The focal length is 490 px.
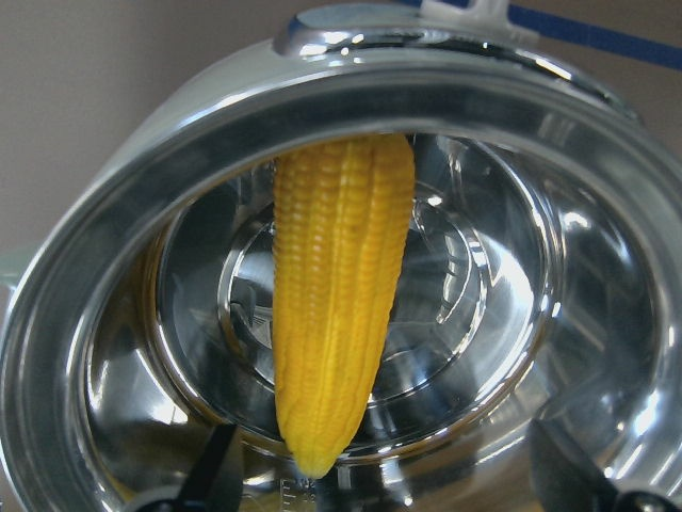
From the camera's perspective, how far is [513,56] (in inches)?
4.97

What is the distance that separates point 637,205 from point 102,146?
0.231 metres

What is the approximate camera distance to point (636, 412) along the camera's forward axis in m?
0.194

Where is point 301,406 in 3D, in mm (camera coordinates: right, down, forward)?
(-19, 63, 205)

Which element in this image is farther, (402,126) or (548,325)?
(548,325)

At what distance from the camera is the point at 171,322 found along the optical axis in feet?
0.698

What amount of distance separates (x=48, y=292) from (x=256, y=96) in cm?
7.3

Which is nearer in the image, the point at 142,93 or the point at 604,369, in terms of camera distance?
the point at 604,369

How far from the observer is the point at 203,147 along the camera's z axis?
11.7cm

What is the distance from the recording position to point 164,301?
0.209 m

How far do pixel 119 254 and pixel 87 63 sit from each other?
144 millimetres

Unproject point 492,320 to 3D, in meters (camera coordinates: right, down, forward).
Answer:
(0.076, 0.034, 0.253)

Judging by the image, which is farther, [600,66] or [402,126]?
[600,66]

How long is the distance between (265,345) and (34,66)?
167 millimetres

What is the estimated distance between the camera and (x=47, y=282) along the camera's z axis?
0.405 ft

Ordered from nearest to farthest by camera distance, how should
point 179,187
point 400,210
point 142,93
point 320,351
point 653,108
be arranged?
1. point 179,187
2. point 400,210
3. point 320,351
4. point 142,93
5. point 653,108

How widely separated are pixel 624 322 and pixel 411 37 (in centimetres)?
13.8

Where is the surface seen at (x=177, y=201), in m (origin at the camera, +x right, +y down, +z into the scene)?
(-0.043, -0.014, 0.125)

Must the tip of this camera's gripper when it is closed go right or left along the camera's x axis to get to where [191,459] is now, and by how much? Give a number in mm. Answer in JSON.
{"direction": "left", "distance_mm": 77}

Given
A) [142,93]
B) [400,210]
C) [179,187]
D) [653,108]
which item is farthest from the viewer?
[653,108]

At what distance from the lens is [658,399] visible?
18.6 centimetres

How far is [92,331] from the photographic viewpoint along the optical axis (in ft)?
0.466

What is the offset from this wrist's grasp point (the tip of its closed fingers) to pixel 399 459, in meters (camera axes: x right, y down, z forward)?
(0.016, 0.048, 0.097)

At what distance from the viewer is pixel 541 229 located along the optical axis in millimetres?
217

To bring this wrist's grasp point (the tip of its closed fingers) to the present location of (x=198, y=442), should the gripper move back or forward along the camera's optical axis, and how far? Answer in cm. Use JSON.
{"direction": "forward", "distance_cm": 5.4}

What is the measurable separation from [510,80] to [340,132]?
0.044m

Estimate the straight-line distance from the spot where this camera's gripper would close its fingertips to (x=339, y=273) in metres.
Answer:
0.056
